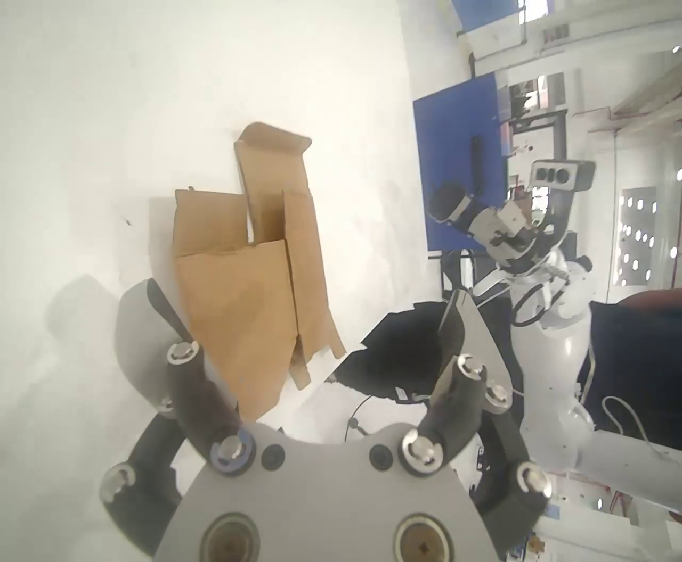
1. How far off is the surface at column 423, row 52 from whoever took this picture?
The surface at column 423, row 52 sits about 2722 millimeters away.
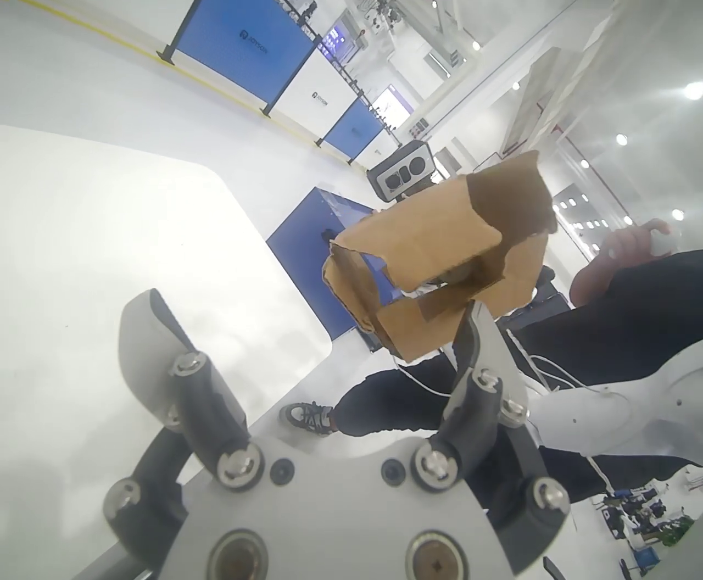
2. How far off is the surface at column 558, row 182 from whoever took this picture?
The surface at column 558, row 182 sits about 5859 millimeters away.
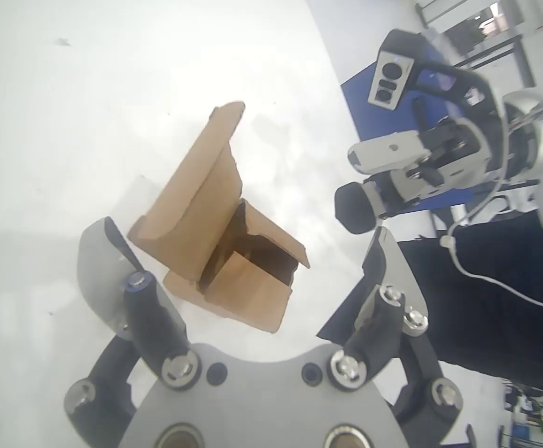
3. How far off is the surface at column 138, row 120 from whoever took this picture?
The surface at column 138, row 120 sits about 212 millimeters away.
